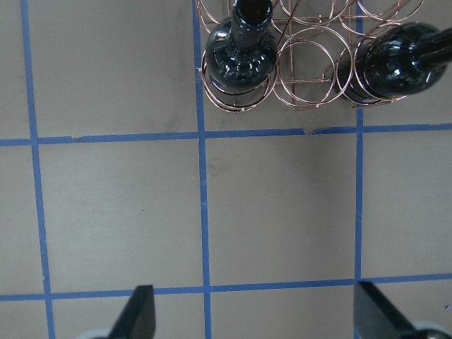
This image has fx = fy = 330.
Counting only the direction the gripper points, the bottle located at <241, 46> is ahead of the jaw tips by 13.0 cm.
